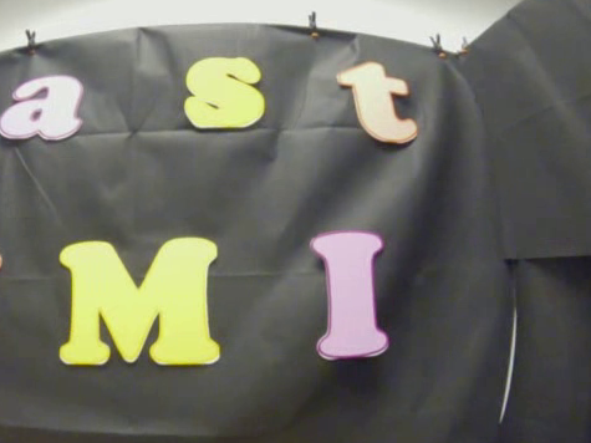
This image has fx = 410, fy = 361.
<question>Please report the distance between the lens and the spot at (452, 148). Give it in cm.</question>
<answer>99.7</answer>
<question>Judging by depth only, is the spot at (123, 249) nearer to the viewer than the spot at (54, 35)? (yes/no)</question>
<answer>yes</answer>
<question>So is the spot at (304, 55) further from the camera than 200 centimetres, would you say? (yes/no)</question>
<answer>no</answer>
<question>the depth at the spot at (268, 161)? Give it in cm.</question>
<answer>91.0</answer>
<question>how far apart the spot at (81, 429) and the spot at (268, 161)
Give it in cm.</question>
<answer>80.4</answer>
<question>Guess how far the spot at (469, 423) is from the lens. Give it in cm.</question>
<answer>80.8</answer>
